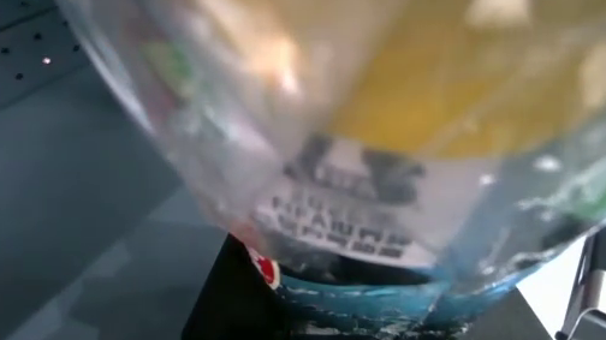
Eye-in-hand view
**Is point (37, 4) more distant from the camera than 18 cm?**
yes

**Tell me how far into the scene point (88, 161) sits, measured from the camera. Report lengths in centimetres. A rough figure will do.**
around 27 cm

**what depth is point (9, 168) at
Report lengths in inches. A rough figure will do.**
around 10 in

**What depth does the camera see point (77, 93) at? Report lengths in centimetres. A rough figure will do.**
around 31 cm

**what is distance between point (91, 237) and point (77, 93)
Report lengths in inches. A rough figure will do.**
around 5 in

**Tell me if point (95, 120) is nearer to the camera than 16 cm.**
no

